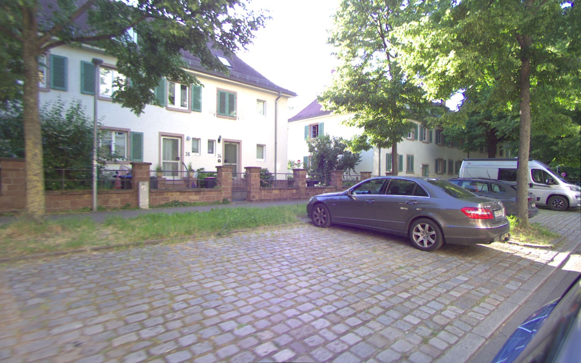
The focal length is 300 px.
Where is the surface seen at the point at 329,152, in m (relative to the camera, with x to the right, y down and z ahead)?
(3.11, -1.81, 21.85)

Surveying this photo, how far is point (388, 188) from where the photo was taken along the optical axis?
6872 mm

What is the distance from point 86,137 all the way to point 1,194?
274cm

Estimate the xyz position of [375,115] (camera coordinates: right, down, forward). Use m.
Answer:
(4.19, -2.84, 14.13)

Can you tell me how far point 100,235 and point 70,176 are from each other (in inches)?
215

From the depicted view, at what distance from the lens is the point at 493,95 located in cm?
854

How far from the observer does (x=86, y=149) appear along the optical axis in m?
10.2

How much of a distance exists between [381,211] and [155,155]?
1187 centimetres

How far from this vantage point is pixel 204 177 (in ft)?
50.7

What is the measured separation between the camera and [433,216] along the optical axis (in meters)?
6.03

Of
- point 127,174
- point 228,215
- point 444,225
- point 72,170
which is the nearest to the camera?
point 444,225

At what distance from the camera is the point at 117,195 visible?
10200mm

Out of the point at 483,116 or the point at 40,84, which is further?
the point at 483,116

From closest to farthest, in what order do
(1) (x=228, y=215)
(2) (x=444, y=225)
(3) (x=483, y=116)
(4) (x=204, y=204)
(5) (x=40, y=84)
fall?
(2) (x=444, y=225), (5) (x=40, y=84), (1) (x=228, y=215), (4) (x=204, y=204), (3) (x=483, y=116)

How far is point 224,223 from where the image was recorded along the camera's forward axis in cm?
713

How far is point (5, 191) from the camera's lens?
27.6 ft

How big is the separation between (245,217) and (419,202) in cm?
418

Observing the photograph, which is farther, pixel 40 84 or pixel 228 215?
pixel 228 215

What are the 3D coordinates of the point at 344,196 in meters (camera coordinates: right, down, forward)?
(1.47, 0.45, 7.65)

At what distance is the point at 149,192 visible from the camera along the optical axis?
10877mm

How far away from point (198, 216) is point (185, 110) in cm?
894

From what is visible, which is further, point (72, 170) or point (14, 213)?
point (72, 170)

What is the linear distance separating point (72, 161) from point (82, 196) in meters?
1.23
